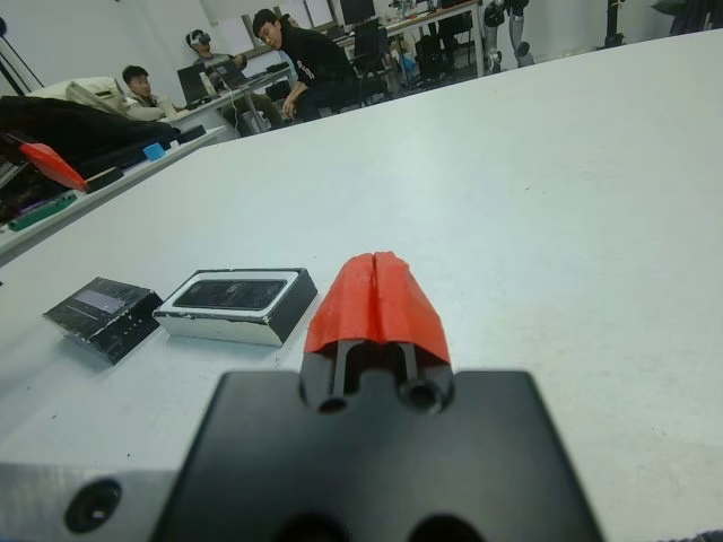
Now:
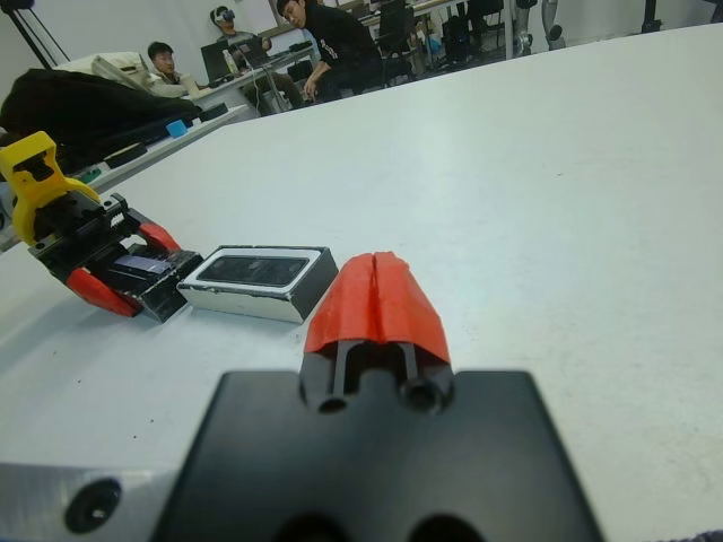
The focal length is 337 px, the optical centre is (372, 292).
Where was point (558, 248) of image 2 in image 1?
[529, 260]
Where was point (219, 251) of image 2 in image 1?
[196, 276]
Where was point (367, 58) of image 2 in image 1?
[344, 77]
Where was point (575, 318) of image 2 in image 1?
[546, 329]
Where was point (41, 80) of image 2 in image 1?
[14, 107]
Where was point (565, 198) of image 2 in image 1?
[534, 210]
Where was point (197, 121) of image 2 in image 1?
[174, 143]
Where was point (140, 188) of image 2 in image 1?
[116, 214]
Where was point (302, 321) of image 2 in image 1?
[281, 343]
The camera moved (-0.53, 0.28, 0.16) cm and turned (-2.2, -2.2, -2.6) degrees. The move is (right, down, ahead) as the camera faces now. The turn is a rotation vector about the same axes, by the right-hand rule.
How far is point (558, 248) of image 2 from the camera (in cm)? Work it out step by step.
Match in image 1: (529, 260)
Lens distortion: small
Without the rotation = (529, 260) rotated by (2.2, 2.2, 2.6) degrees = (547, 254)
Shift in x = 547 - 558 = -11 px
Pixels from centre = 547 - 372 = 175 px
Depth = (focal length · move right - pixels from centre · move ahead) / shift = (337 · (-0.53) - 175 · 0.16) / (-11) = (-178.61 - 28) / (-11) = -206.61 / (-11) = 18.8 cm
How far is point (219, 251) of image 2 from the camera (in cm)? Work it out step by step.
Match in image 1: (196, 276)
Lens distortion: small
Without the rotation = (196, 276) rotated by (2.2, 2.2, 2.6) degrees = (213, 256)
Shift in x = 213 - 219 = -6 px, too small to triangulate
Depth ≈ 25.6 cm
